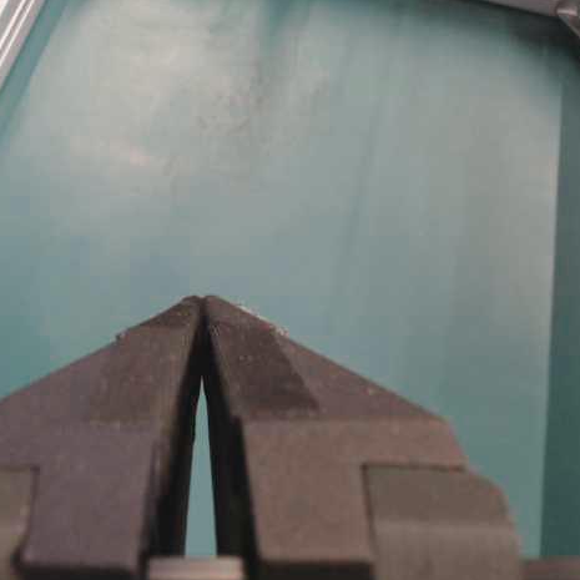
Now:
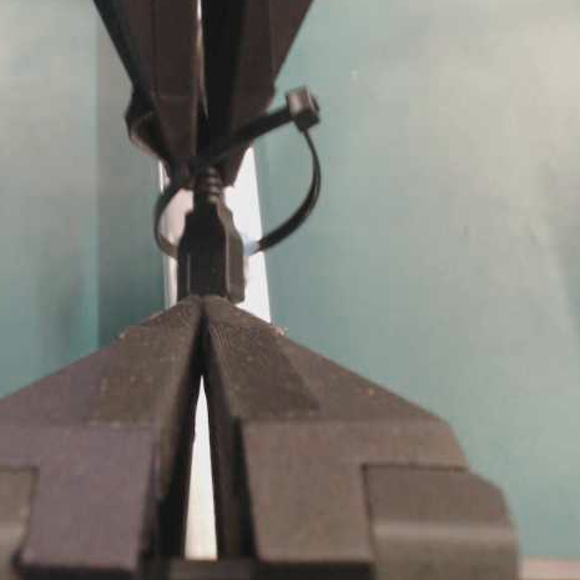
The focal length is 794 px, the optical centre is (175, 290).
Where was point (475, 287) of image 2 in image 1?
out of view
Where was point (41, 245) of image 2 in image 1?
[496, 322]
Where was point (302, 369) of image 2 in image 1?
on the gripper
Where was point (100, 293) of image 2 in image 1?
[550, 385]
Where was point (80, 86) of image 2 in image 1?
[541, 178]
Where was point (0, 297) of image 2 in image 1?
[453, 362]
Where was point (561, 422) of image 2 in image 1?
out of view
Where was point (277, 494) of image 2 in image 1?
on the gripper
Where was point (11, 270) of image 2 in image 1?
[466, 338]
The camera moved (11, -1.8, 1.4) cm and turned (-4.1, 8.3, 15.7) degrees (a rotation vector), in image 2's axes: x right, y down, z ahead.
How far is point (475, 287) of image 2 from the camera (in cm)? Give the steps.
Match in image 1: out of view, so can't triangulate
Depth by eye ~ 27.1 cm
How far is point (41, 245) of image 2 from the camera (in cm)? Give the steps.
Match in image 1: (496, 322)
Lens distortion: small
With the camera's turn undone = (496, 322) rotated by (4.1, -8.3, -15.7) degrees = (360, 197)
Disparity in x = 360 - 41 = 319 px
Pixels from centre = 360 - 175 = 185 px
Depth = (focal length * move right - pixels from centre * move ahead) / disparity = (794 * 11 - 185 * 1.4) / 319 = (8734 - 259) / 319 = 8475 / 319 = 26.6 cm
